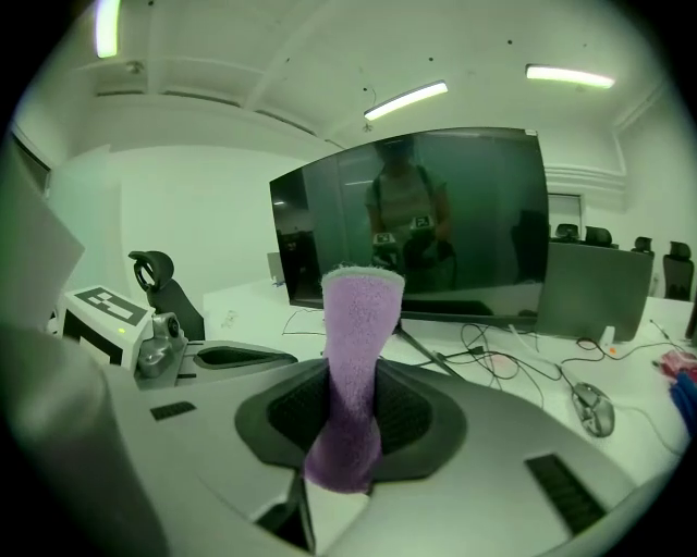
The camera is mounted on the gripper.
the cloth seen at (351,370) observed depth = 8.4cm.
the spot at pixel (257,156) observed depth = 187.0cm.
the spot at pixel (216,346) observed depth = 12.1cm.
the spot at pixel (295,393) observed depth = 6.0cm.
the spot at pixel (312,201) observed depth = 35.3cm.
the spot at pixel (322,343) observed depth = 44.5cm.
